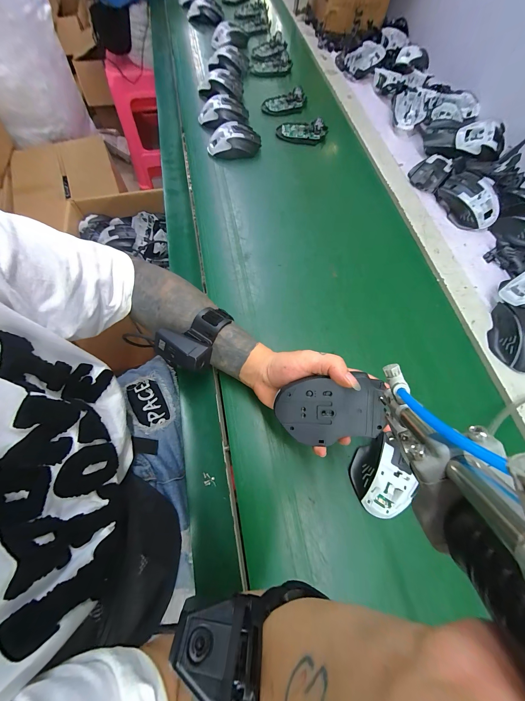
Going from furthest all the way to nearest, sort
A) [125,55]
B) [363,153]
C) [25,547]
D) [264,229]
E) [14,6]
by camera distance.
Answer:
[125,55] → [14,6] → [363,153] → [264,229] → [25,547]

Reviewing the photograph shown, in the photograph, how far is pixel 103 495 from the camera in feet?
0.931

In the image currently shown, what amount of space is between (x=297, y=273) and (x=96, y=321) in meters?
0.316

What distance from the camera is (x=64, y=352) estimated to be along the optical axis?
27.2cm

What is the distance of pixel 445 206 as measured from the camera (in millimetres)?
506

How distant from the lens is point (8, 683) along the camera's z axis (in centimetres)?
13.3

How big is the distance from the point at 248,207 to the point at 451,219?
40.7 centimetres

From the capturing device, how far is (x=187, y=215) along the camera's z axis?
0.459m

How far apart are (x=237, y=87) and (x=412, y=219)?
56.1 cm

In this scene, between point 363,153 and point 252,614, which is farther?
point 363,153

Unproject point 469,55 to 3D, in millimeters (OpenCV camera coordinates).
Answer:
(573, -815, 668)

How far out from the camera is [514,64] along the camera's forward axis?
60.4cm

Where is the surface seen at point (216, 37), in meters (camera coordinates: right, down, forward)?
(-0.132, -0.901, 0.696)

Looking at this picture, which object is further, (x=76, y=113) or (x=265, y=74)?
(x=76, y=113)

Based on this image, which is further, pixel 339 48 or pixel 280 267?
pixel 339 48

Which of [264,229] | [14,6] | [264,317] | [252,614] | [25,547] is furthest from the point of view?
[14,6]

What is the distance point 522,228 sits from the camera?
0.422 metres

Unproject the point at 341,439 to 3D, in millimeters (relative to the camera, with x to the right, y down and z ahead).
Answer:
(83, 93, 254)

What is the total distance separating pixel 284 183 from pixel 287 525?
0.608 m

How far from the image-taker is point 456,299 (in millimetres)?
413

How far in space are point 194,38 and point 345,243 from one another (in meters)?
0.891

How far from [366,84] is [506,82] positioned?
0.360 meters

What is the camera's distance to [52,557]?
201 millimetres
